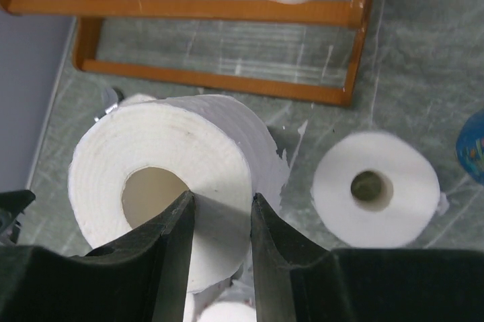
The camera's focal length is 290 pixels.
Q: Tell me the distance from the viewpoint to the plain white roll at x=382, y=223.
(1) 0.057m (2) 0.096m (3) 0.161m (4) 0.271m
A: (4) 0.271m
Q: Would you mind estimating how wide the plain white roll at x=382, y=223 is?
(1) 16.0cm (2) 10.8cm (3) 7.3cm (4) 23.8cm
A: (2) 10.8cm
